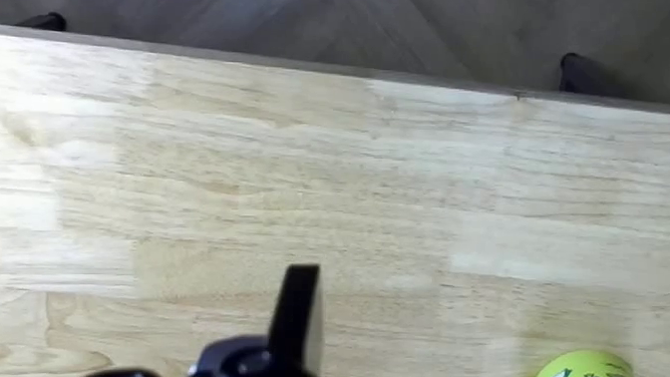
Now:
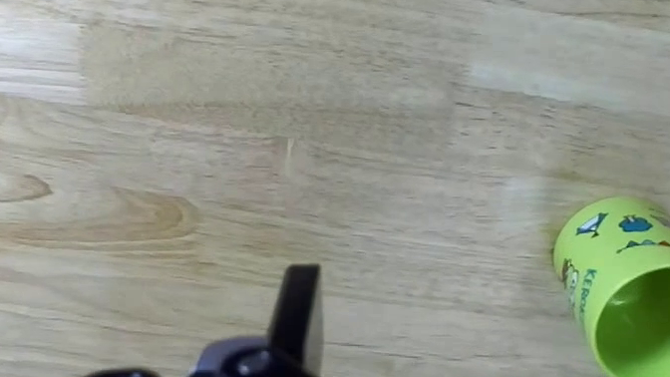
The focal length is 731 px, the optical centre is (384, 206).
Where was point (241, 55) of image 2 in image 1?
[263, 257]
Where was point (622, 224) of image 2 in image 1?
out of view
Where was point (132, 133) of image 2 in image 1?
[176, 317]
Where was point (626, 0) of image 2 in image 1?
[577, 204]
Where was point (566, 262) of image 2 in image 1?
out of view
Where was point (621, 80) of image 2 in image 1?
[578, 263]
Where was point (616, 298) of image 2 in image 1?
out of view
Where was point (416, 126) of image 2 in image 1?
[409, 303]
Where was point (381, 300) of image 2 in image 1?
out of view
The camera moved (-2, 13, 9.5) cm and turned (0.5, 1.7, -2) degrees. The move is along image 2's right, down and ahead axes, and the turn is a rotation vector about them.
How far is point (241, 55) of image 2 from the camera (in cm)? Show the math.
Same point in image 1: (263, 257)
Lens distortion: small
Without the rotation = (263, 257) rotated by (-0.5, -1.7, 2) degrees = (239, 259)
Shift in y = 259 − 55 = 204 px
Pixels from centre = 259 − 206 = 53 px
Depth = (focal length × move down − pixels from centre × move ahead) ÷ shift = (731 × 13 − 53 × 9.5) ÷ 204 = (9503 − 503.5) ÷ 204 = 8999.5 ÷ 204 = 44.1 cm
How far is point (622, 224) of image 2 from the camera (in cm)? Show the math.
Same point in image 1: out of view, so can't triangulate
Depth ≈ 44.2 cm
